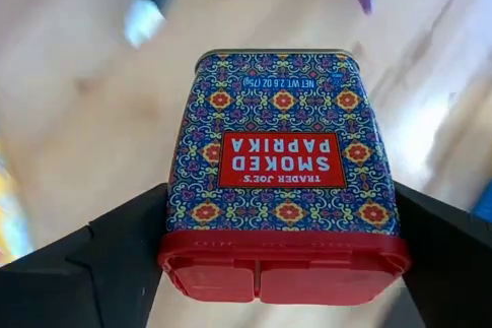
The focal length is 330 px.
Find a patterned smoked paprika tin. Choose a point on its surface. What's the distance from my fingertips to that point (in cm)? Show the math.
Where the fingertips would meet: pixel (284, 200), depth ≈ 10.9 cm
Patterned smoked paprika tin: pixel (282, 236), depth ≈ 8.2 cm
Ahead = object depth - fingertip depth = 8.2 - 10.9 = -2.7 cm
Right of the fingertips ≈ -0.3 cm
Down from the fingertips ≈ 0.4 cm
Distance = √(ahead² + right² + down²) = √((-2.7)² + (-0.3)² + 0.4²) = 2.7 cm
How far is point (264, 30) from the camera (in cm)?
24.4
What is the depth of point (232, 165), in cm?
9.8
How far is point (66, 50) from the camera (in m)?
0.194
